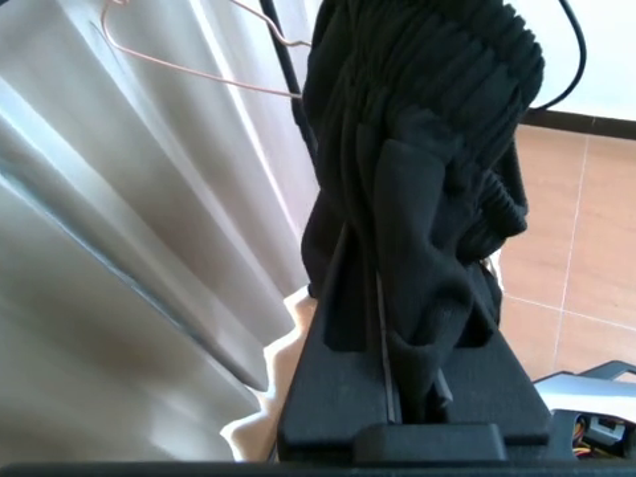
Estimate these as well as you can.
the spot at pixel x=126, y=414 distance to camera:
84.1 cm
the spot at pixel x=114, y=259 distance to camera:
73.2 cm
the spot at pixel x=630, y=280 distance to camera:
122.0 cm
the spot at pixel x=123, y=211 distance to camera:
73.6 cm
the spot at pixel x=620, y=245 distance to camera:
129.0 cm
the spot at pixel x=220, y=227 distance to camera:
96.8 cm
